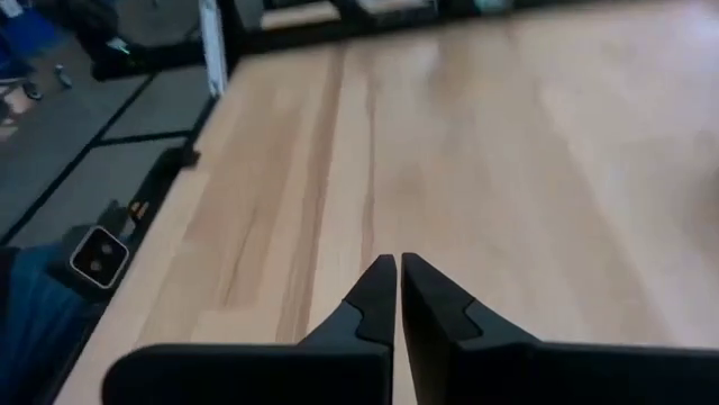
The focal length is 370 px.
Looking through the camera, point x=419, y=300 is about seventy-seven millimetres away.
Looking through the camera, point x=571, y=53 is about four hundred fifty-five millimetres away.
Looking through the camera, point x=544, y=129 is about three hundred sixty-nine millimetres away.
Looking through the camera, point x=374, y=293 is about seventy-six millimetres away.
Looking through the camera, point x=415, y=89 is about four hundred sixty-one millimetres away.
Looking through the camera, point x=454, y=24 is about five hundred sixty-nine millimetres away.
